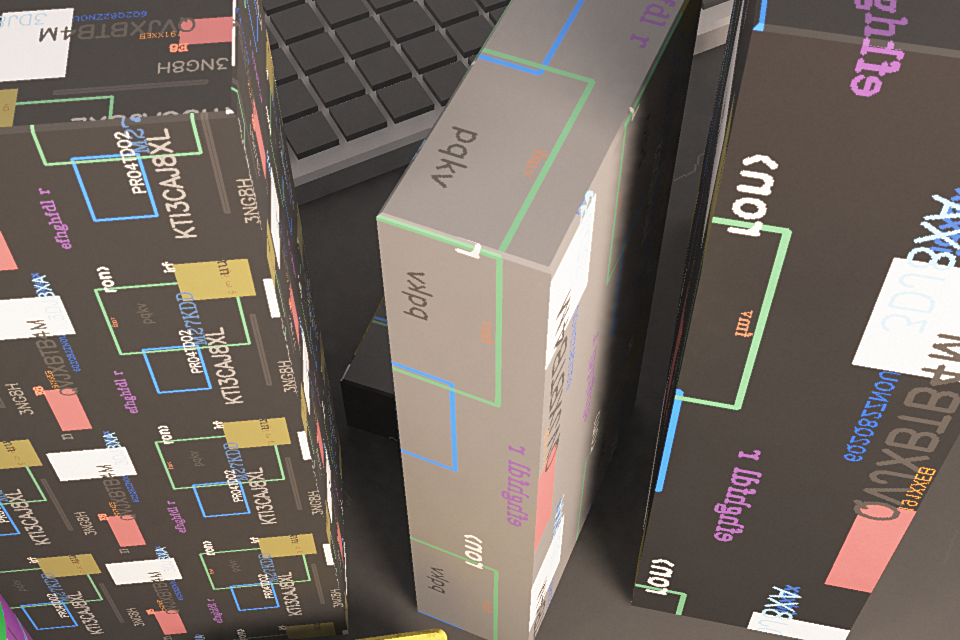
[request] What's the z-distance of the point at (273,156) from the camera? I need it in inches.
[reply] It's roughly 10.5 inches from the lens.
[request] What's the camera's distance to the point at (62,551)? I need it in inches.
[reply] Roughly 12.6 inches from the viewpoint.
[request] At what distance from the camera does the point at (80,498) appear? I need it in inches.
[reply] The point at (80,498) sits about 11.8 inches away.
[request] Find the depth of the point at (829,163). I need it in inches.
[reply] Somewhere near 8.8 inches.
[request] Estimate depth: the point at (129,326). I need it in inches.
[reply] Looks like 9.8 inches.
